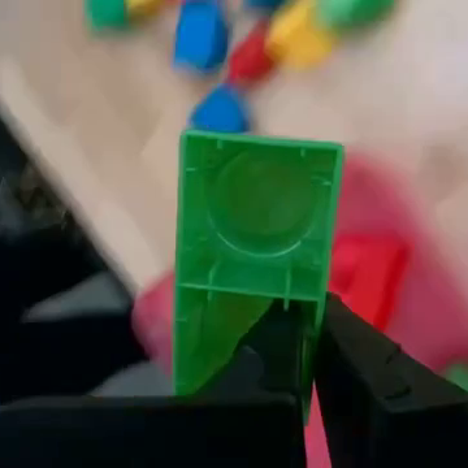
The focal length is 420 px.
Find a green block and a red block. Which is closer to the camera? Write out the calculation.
Green block: at (259, 182), depth: about 9.1 cm
Red block: at (250, 64), depth: about 26.5 cm
Depths: 9.1 < 26.5
Closer: green block
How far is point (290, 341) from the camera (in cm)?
7.5
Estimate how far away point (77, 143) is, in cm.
37.0
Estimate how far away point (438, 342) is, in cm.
26.0
